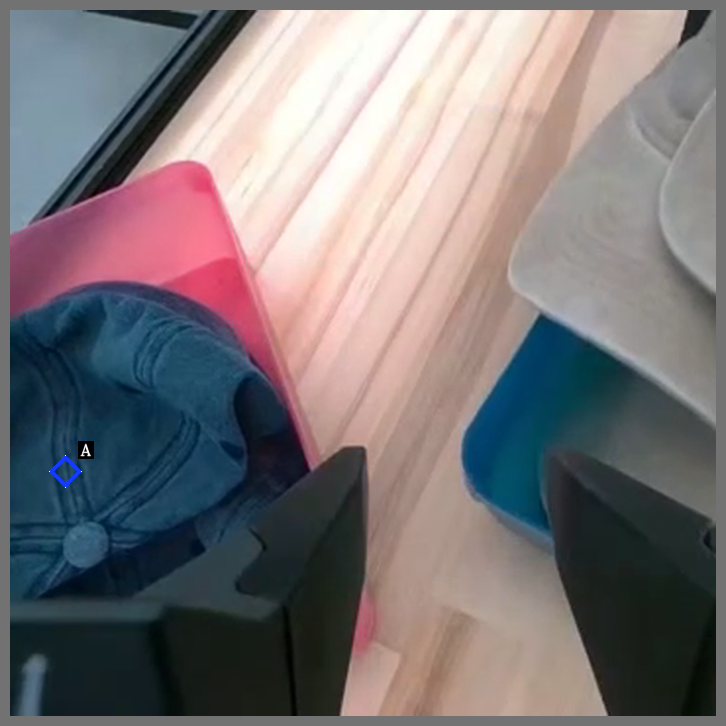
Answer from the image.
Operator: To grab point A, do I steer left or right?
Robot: left
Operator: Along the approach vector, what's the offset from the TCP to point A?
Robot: about 13.5 centimetres
